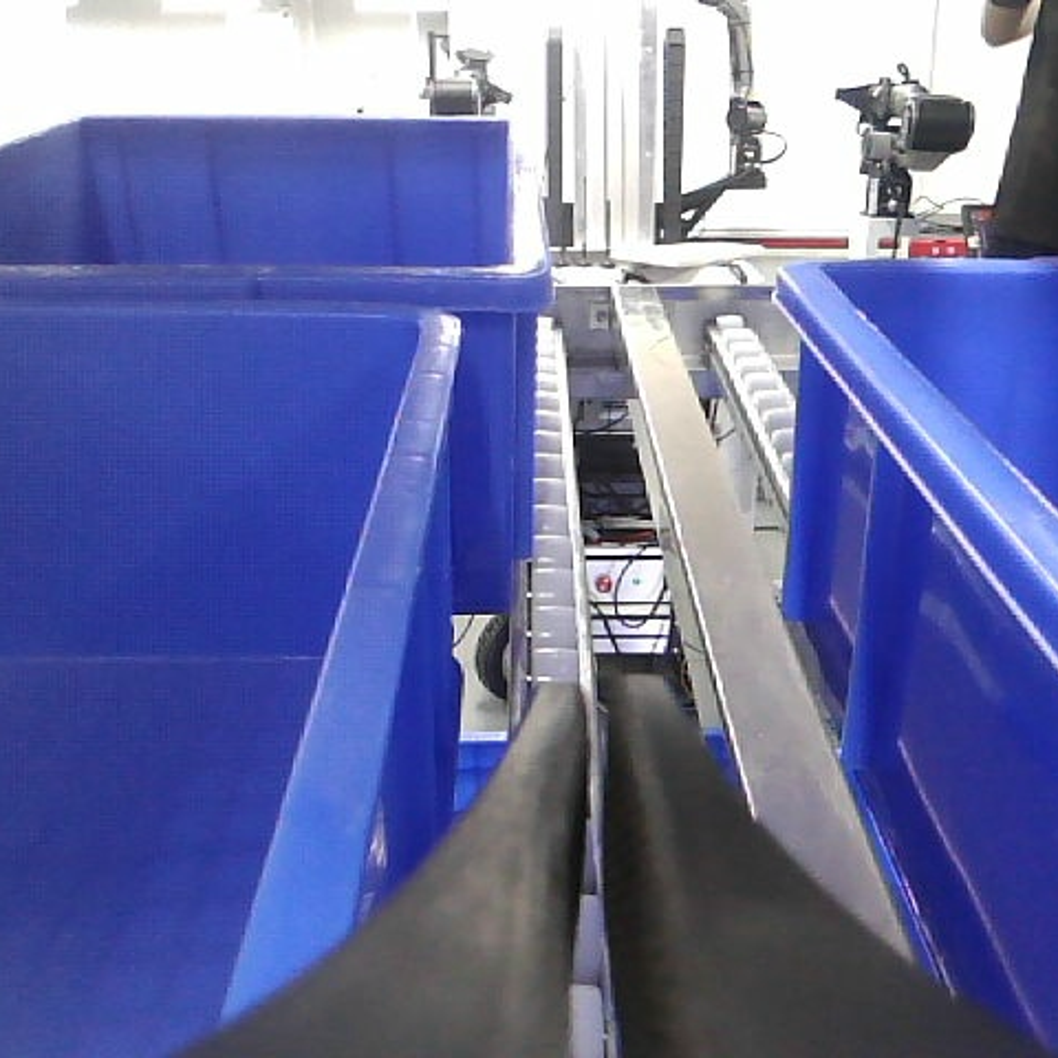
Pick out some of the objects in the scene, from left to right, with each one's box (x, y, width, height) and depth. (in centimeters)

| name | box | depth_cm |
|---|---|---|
| metal roller conveyor | [511, 322, 82, 403] | 51.1 |
| metal roller conveyor | [708, 315, 88, 196] | 83.8 |

